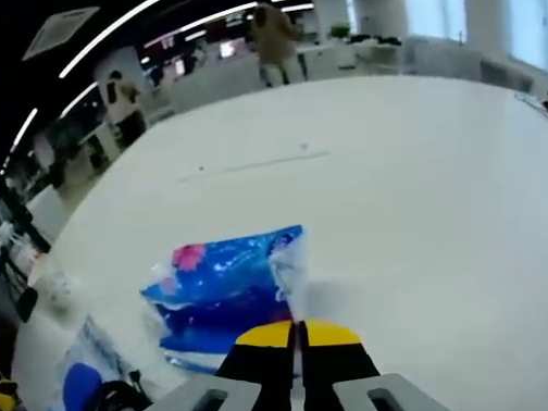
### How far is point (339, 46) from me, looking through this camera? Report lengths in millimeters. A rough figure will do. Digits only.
2419

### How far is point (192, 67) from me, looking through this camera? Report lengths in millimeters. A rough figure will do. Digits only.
2910

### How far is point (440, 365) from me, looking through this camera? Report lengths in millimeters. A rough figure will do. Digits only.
107

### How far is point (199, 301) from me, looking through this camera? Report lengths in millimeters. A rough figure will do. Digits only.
142

